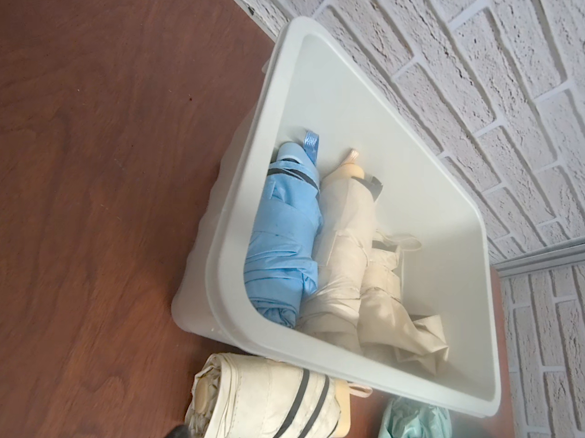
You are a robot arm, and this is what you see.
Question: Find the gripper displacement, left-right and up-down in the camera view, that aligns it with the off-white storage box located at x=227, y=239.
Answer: left by 4.3 cm, up by 3.4 cm

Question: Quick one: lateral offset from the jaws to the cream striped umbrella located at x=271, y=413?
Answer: left by 4.3 cm

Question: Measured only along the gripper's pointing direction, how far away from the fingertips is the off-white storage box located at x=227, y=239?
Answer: approximately 5.9 cm

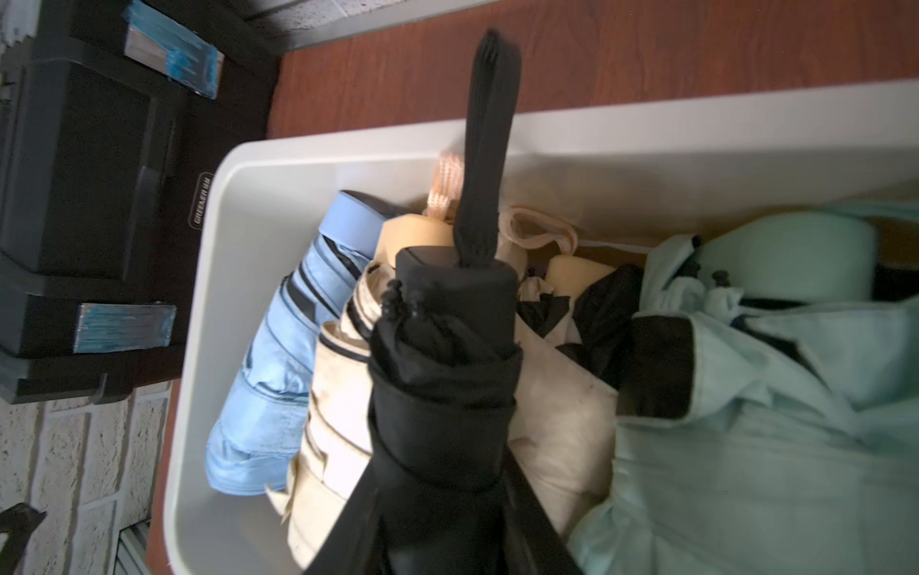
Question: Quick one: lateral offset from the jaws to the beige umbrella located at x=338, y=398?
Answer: left by 4.4 cm

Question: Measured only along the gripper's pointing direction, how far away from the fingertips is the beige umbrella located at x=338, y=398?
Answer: approximately 3.6 cm

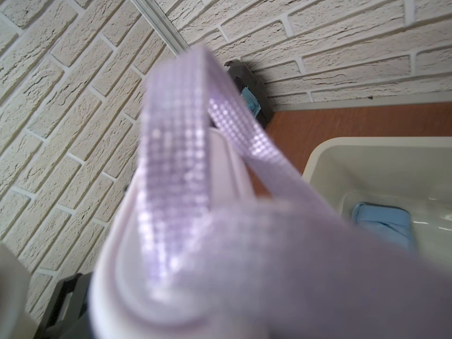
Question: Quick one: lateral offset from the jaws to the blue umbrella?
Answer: right by 23.9 cm

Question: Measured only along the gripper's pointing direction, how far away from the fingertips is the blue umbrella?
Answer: approximately 14.1 cm

